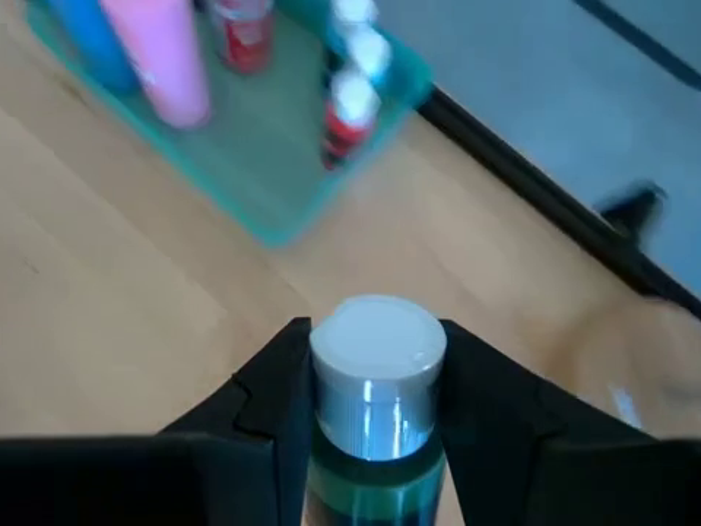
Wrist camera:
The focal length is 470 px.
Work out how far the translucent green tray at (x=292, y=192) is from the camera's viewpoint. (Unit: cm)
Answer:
39.4cm.
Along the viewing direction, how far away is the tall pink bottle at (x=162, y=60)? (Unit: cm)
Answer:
30.6cm.
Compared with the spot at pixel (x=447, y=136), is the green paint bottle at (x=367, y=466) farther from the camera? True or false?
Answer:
False.
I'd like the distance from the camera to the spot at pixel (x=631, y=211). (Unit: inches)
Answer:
16.0in.
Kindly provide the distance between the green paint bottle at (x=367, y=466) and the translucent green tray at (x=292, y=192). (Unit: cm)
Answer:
32.1cm.
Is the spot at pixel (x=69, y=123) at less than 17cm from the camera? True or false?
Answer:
False.
